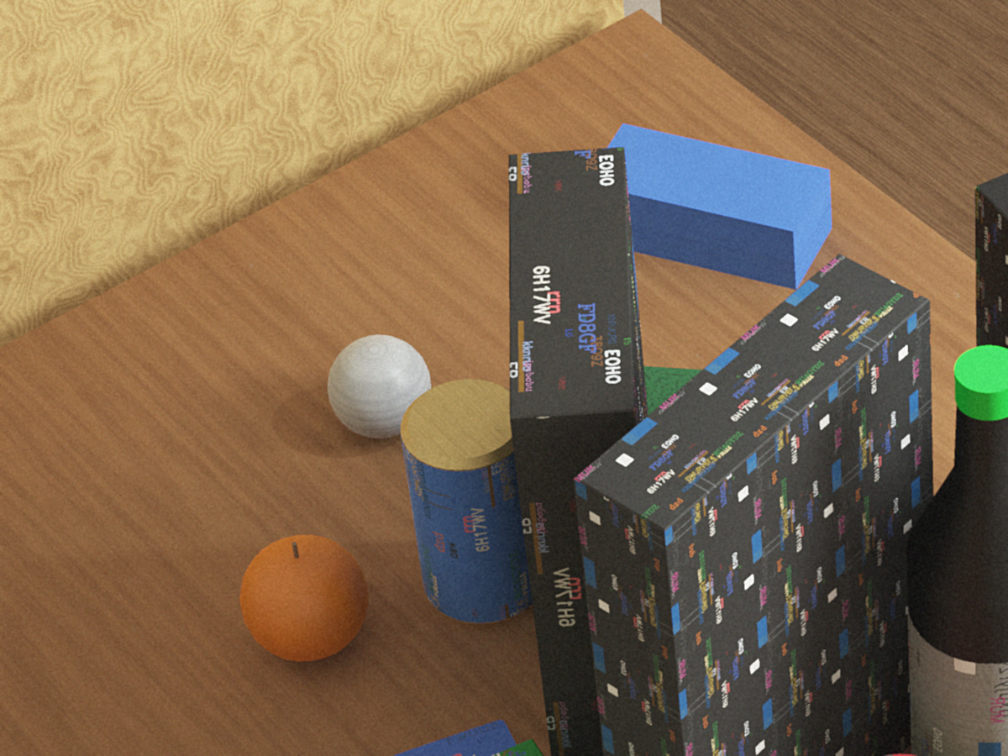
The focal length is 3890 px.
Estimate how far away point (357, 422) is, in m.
2.118
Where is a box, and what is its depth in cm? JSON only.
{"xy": [569, 395], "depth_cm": 176.6}
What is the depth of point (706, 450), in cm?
170.7
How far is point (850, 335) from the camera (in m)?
1.752
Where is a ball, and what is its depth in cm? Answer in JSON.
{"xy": [376, 385], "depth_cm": 210.6}
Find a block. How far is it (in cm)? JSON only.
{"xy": [724, 207], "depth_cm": 219.3}
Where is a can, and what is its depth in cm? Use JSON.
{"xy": [466, 501], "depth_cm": 197.0}
